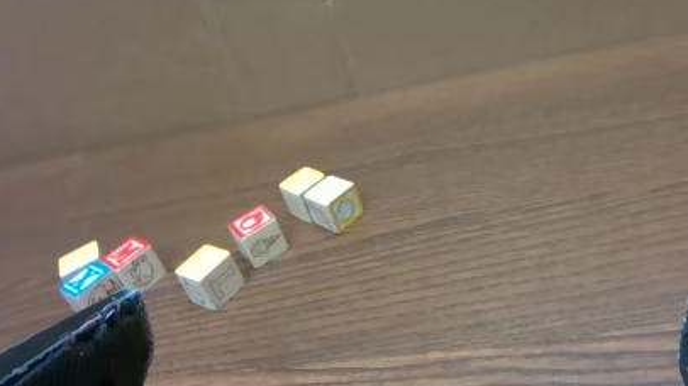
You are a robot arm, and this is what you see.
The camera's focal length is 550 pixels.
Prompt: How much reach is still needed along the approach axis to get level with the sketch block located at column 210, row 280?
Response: About 22.8 centimetres.

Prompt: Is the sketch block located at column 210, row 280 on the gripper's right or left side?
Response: From what I can see, left.

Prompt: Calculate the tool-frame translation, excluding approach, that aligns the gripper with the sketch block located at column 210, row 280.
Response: Go 14.2 centimetres to the left and 18.9 centimetres down.

